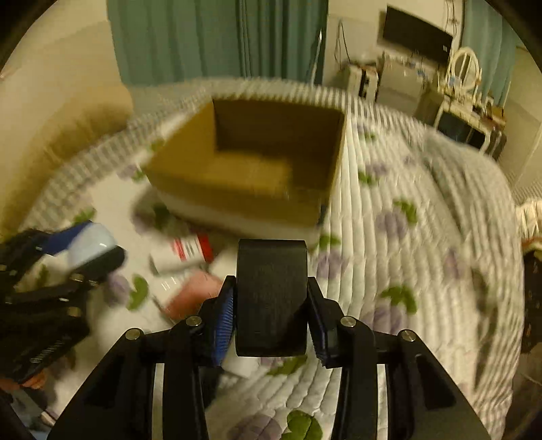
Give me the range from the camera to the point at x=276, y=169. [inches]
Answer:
about 13.4 in
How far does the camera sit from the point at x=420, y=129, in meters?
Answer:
about 0.447 m
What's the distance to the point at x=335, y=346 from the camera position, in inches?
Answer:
about 2.5 in
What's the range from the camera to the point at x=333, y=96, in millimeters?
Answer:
about 495 mm
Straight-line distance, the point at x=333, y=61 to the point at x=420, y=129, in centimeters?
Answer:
about 178.3 cm
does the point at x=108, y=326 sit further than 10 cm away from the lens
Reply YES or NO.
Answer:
YES
